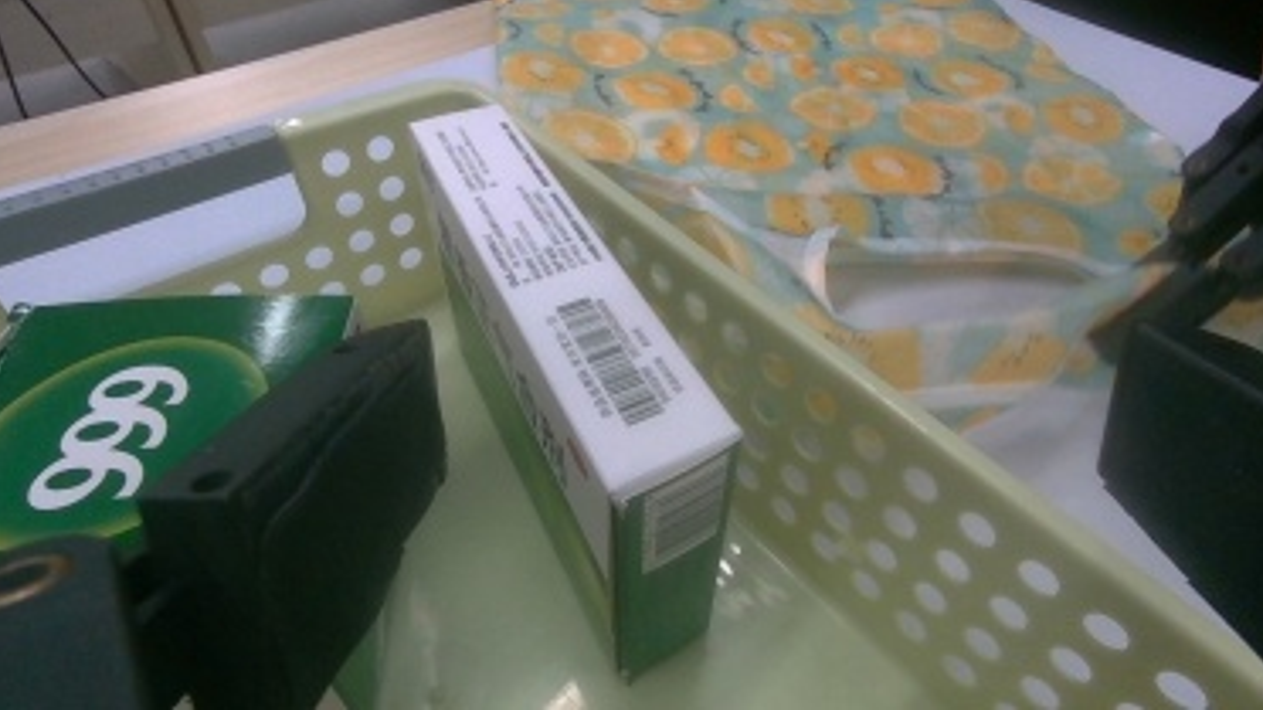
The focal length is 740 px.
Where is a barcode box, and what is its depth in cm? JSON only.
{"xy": [612, 419], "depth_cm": 14.1}
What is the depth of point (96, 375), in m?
0.16
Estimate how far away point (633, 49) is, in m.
0.45
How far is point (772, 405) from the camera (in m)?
0.20
